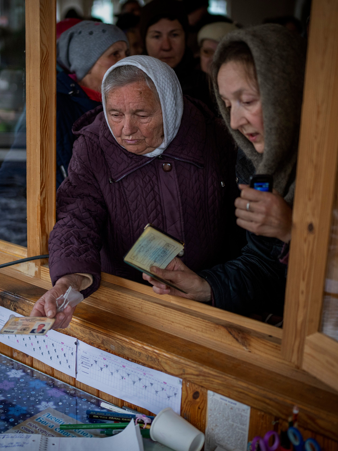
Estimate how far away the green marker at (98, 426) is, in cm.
139.7
